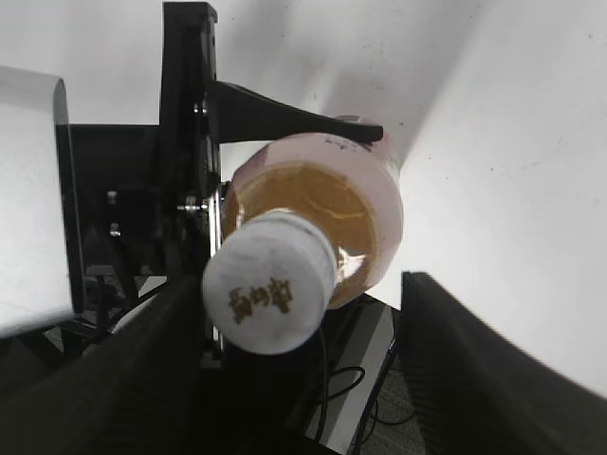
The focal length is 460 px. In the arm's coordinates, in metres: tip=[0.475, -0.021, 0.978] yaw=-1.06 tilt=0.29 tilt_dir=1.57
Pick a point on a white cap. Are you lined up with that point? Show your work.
White cap: pixel (270, 294)
Spot straight below the gripper: (301, 307)
Error right in the image ≈ -0.003 m
Error up in the image ≈ 0.012 m
Image right, in the arm's axes = (cos(yaw), sin(yaw)) = (cos(-1.06), sin(-1.06)) = (0.489, -0.872)
Image up, in the arm's axes = (-sin(yaw), cos(yaw)) = (0.872, 0.489)
Move = error right × image right + error up × image up = -0.003 × (0.489, -0.872) + 0.012 × (0.872, 0.489) = (0.009, 0.008) m
Goal = tip + move = (0.475, -0.021) + (0.009, 0.008) = (0.484, -0.013) m
Length of the move = √(0.009² + 0.008²) = 0.012 m
Lined up (within 0.02 m)? 0.012 < 0.02, so yes
